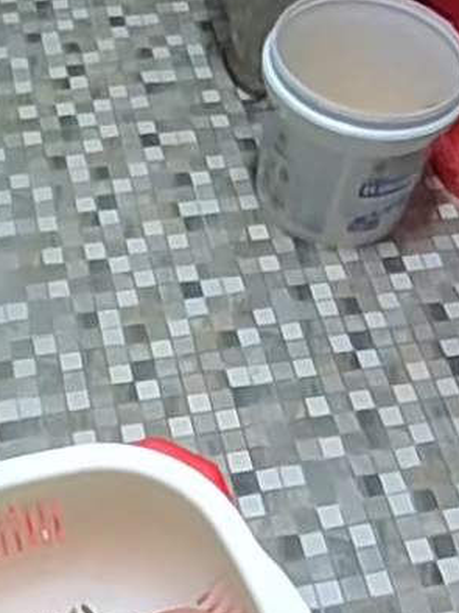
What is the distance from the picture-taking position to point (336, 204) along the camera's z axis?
4.289ft

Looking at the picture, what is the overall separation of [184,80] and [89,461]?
1106 mm

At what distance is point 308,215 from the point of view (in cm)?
134.1

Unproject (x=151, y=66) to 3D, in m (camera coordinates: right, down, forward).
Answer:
(-0.125, -0.384, 1.531)

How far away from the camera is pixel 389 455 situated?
118.5 centimetres

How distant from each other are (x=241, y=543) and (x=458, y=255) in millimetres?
982

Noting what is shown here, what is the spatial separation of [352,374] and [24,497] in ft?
2.40

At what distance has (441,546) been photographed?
1125 mm

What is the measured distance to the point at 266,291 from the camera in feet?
4.31

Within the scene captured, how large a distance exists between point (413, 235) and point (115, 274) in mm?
436

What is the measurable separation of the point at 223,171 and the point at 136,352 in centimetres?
34.1

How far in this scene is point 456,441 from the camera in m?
1.22

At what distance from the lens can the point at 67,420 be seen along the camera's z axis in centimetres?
115.9

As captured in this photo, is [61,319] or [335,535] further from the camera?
[61,319]

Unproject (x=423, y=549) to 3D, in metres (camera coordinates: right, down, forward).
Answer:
(0.225, 0.283, 1.121)

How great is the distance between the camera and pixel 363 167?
124.5 centimetres

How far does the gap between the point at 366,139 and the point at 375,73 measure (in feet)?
0.34

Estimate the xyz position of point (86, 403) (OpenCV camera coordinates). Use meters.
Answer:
(-0.178, 0.121, 1.177)

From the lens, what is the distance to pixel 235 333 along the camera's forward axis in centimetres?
125.6
